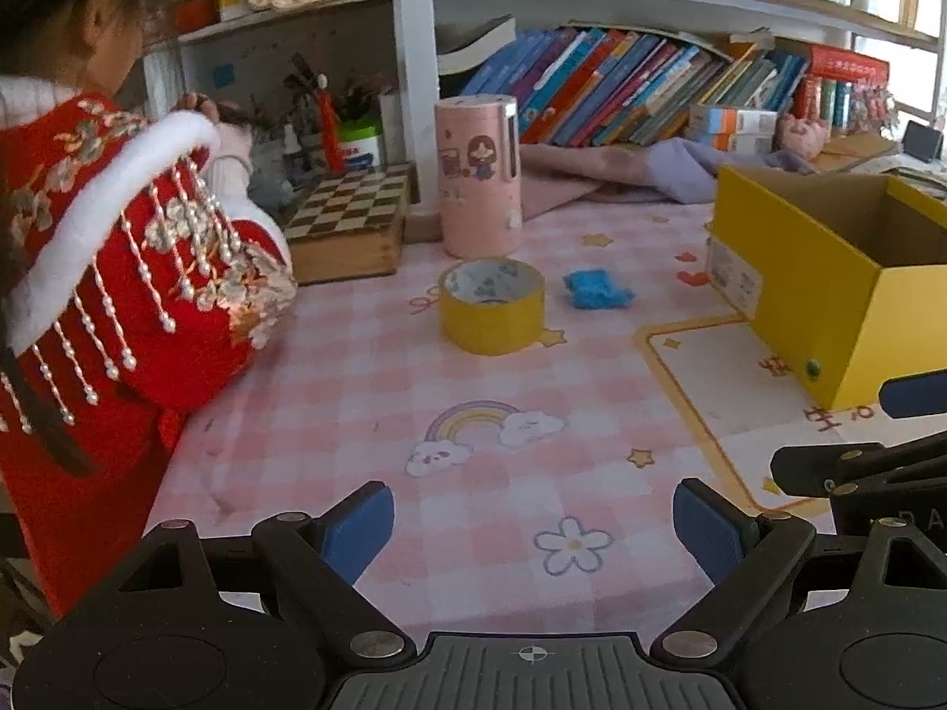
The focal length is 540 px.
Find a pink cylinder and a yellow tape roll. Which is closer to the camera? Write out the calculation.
Pink cylinder: pixel (480, 171), depth ≈ 48.8 cm
Yellow tape roll: pixel (503, 322), depth ≈ 39.4 cm
Comparison: 39.4 < 48.8
Answer: yellow tape roll
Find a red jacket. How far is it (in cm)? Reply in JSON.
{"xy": [123, 332], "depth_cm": 23.4}
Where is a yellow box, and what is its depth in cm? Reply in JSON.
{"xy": [864, 281], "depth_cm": 28.7}
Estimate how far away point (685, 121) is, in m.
0.77
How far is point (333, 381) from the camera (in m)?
0.39
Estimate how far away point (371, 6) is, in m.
0.75
